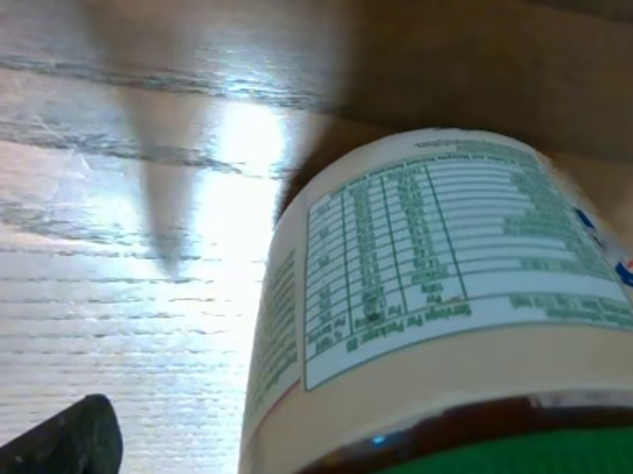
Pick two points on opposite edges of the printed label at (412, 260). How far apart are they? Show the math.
Physical size ≈ 3.9 cm
Endpoints: (306, 278), (584, 232)
Apparent size = √((584 - 306)² + (278 - 232)²) = 282 px
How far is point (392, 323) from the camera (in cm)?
6.0
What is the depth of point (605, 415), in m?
0.05
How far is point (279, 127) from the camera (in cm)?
9.4
